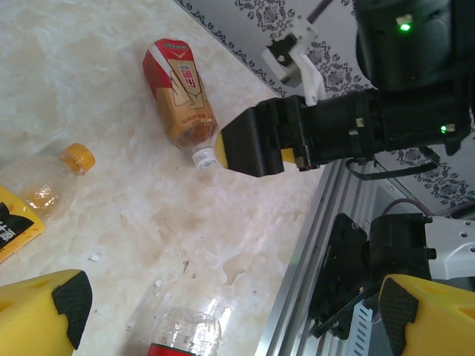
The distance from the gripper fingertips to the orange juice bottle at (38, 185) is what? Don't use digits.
Two hundred fifty-one millimetres
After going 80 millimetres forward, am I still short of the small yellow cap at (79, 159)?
Yes
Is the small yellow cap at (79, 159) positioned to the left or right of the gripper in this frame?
Left
